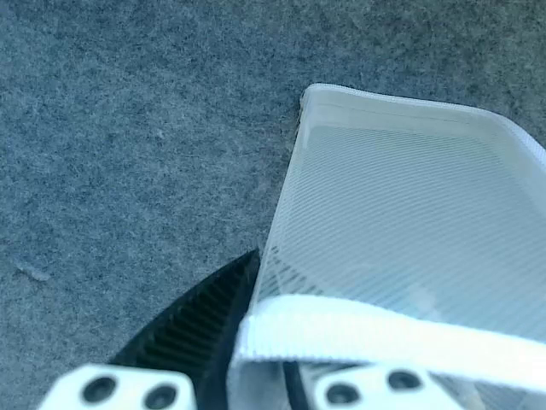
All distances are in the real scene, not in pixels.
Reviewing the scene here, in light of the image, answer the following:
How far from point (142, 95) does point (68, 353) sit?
18.1cm

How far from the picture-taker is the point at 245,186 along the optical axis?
0.261 m

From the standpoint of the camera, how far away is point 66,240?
26.0 cm

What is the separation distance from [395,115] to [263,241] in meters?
0.119

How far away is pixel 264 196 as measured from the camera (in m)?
0.261

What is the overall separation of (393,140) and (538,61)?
0.375ft

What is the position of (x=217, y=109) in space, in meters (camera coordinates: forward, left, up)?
(0.258, 0.038, 0.063)

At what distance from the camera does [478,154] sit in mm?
247

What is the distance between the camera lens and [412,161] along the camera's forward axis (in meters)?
0.242

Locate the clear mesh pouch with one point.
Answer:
(409,222)

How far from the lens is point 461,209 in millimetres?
229

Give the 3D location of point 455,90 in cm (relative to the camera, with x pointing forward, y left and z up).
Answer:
(25.8, -12.1, 7.6)

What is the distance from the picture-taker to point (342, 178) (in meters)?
0.239

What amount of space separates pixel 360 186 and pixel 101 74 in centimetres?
18.4

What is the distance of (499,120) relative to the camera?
25.6 cm
